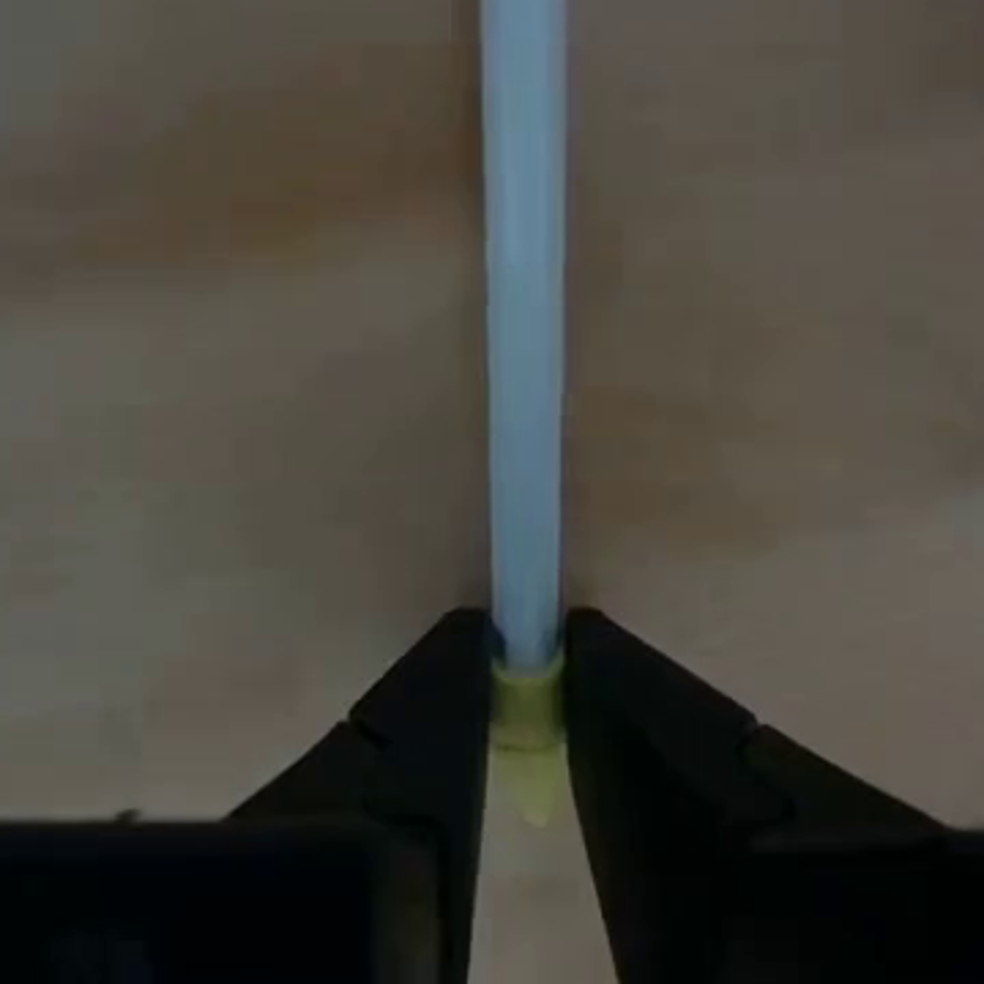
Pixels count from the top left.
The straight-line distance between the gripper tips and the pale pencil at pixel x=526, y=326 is 0.041 meters.
